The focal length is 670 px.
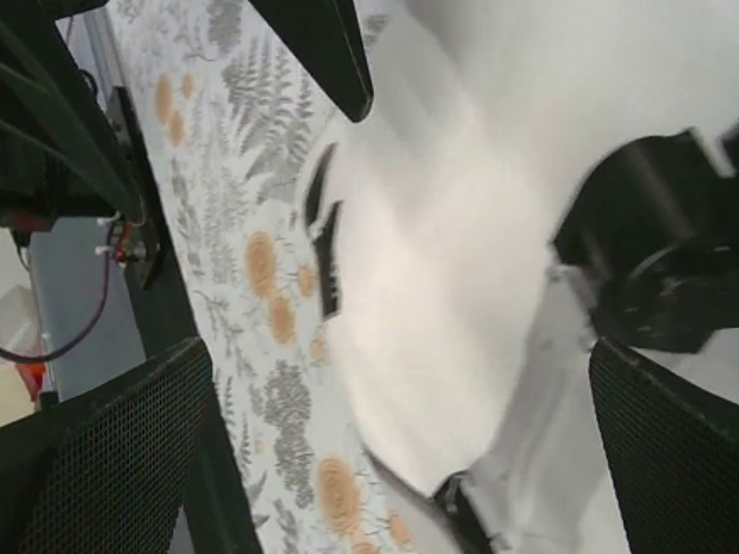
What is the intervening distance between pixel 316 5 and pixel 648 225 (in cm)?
11.6

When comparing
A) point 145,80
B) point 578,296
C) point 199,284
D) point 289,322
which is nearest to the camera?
point 578,296

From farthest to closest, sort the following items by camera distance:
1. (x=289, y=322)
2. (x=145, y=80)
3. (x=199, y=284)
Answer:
(x=145, y=80), (x=199, y=284), (x=289, y=322)

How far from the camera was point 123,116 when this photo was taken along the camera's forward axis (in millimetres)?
626

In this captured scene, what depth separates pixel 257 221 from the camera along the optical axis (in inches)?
16.52

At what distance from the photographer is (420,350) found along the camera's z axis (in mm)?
239

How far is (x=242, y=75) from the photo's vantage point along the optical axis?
0.429m

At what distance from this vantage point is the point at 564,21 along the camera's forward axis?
7.82 inches

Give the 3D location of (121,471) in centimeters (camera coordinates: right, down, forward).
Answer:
(-3.8, 3.0, 10.5)

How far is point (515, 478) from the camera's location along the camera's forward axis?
21.6 centimetres

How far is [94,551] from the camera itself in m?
0.097

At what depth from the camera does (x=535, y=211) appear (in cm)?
20.3

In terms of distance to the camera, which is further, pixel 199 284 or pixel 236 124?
pixel 199 284

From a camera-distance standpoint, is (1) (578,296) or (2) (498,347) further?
(2) (498,347)

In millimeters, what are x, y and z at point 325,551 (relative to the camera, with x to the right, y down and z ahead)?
(-24, 151, 370)

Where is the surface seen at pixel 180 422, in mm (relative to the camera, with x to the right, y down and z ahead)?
(-36, 28, 131)

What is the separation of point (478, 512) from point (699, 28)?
169 millimetres

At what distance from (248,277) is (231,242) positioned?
34mm

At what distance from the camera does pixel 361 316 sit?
25.5 centimetres

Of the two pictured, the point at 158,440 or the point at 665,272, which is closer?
the point at 158,440

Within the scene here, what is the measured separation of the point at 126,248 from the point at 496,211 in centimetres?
49.5

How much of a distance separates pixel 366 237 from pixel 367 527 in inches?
6.24

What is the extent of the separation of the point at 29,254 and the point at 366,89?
3.401 ft
